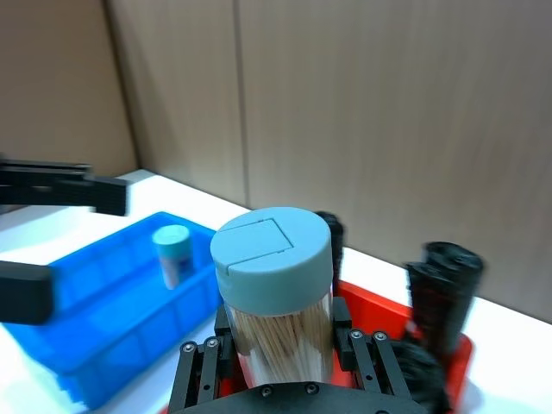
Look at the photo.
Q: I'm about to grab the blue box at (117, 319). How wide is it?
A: 0.241m
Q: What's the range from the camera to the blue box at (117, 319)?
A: 0.428m
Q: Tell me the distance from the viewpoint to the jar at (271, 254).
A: 0.115m
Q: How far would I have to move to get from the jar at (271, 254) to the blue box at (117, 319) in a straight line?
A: 0.392m
